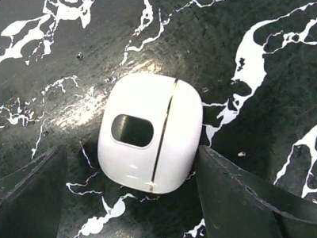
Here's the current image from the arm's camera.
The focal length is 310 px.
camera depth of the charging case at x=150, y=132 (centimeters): 13.4
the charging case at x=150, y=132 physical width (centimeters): 4.5
